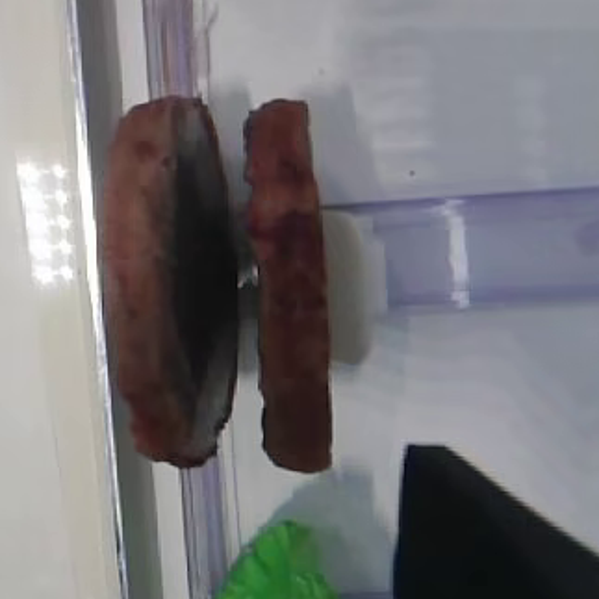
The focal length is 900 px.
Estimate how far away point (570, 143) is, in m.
0.265
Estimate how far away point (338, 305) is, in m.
0.241
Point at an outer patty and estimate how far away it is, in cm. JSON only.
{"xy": [167, 217], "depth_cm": 19.5}
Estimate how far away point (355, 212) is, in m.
0.274
